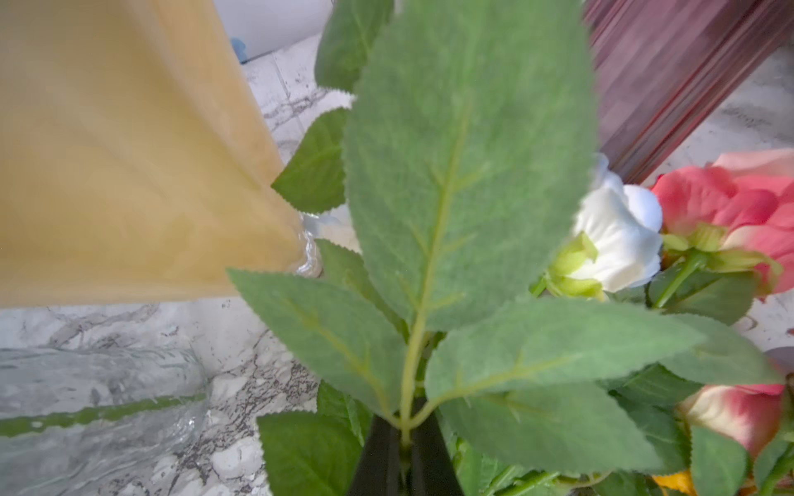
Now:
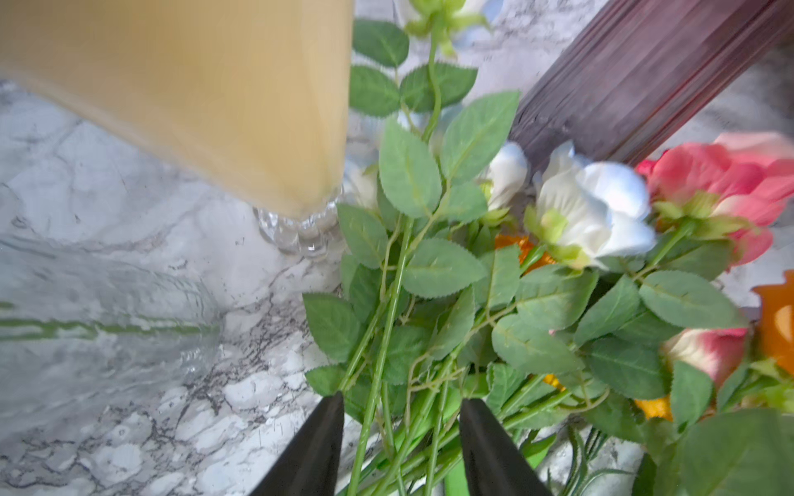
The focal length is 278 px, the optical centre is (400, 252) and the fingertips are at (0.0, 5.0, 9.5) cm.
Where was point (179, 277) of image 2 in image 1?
[165, 349]
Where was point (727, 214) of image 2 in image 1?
[740, 247]
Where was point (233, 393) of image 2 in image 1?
[220, 461]
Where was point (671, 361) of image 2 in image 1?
[690, 425]
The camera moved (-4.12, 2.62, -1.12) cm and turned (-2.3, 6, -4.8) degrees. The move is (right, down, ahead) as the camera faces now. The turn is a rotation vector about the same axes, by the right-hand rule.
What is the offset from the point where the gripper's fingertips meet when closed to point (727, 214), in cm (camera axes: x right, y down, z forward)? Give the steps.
Same point in image 1: (740, 247)
Lens distortion: small
With the camera's turn undone = (740, 247) rotated by (2.3, -6, 4.8) degrees = (675, 261)
Shift in x = 675 - 727 = -52 px
Pixels from centre = 675 - 400 = 275 px
Depth = (focal length · move right - pixels from centre · move ahead) / shift = (278 · (-4.12) - 275 · (-1.12)) / (-52) = (-1145.36 - (-308)) / (-52) = -837.36 / (-52) = 16.1 cm
Right of the camera = (x - centre x) · depth / focal length = (727 - 400) · 16.1 / 278 = 18.9 cm
Down from the camera = (y - centre y) · depth / focal length = (214 - 252) · 16.1 / 278 = -2.2 cm
From the fingertips = (right, down, depth) - fingertips = (18.9, -2.2, 16.1) - (0.0, 5.0, 9.5) = (18.9, -7.2, 6.6) cm
Between the fingers? no
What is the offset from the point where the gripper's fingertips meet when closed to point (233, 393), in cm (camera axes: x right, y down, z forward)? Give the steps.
Same point in image 1: (220, 461)
Lens distortion: small
With the camera's turn undone = (220, 461) rotated by (2.3, -6, 4.8) degrees = (164, 442)
Shift in x = 164 - 233 = -69 px
Pixels from centre = 164 - 400 = -236 px
Depth = (focal length · move right - pixels from centre · move ahead) / shift = (278 · (-4.12) - (-236) · (-1.12)) / (-69) = (-1145.36 - 264.32) / (-69) = -1409.68 / (-69) = 20.4 cm
Right of the camera ≈ -12.3 cm
Down from the camera ≈ 9.7 cm
From the fingertips = (right, down, depth) - fingertips = (-12.3, 9.7, 20.4) - (0.0, 5.0, 9.5) = (-12.3, 4.7, 10.9) cm
Between the fingers? no
